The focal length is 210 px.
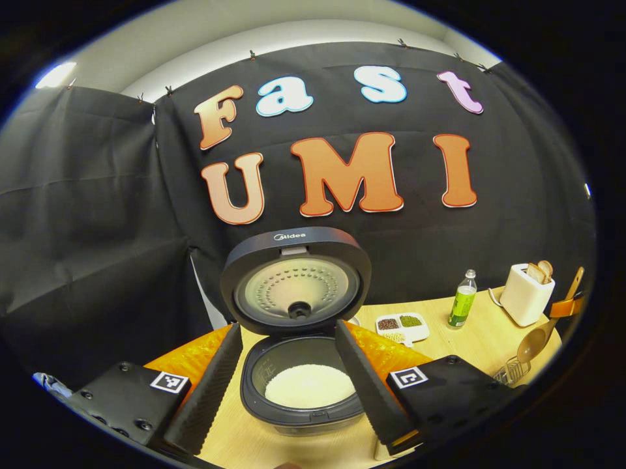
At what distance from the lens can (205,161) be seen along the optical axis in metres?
0.794

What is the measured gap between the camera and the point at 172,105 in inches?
29.72

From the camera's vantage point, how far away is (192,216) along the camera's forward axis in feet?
2.971

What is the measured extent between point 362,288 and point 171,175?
3.452 ft

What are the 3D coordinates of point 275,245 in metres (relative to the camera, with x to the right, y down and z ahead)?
(-0.043, 0.014, 0.236)

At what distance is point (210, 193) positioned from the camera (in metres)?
0.831

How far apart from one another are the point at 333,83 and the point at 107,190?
1.008 m

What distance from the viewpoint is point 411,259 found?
684 millimetres

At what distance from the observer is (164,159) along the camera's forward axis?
821mm

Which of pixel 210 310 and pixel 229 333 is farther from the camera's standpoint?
pixel 210 310

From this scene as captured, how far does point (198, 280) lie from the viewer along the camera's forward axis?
0.997m

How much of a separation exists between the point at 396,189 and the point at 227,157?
2.196 feet

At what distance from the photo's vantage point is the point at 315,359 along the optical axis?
41.1cm

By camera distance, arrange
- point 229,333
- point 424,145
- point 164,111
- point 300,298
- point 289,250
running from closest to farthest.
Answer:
point 229,333 < point 289,250 < point 300,298 < point 424,145 < point 164,111

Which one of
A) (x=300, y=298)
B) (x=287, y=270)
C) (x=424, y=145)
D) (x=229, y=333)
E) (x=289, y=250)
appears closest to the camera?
(x=229, y=333)

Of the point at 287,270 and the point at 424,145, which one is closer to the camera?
the point at 287,270

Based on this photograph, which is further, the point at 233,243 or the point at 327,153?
the point at 233,243

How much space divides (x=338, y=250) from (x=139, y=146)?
111.8cm

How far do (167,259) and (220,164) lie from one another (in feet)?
1.826

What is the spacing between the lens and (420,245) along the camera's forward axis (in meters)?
0.666

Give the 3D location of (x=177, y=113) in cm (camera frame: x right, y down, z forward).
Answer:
(-69.3, -76.3, 76.6)

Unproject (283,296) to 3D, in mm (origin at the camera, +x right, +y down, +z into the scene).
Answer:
(-45, 116, 324)

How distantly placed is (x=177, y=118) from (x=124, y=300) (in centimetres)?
105.1
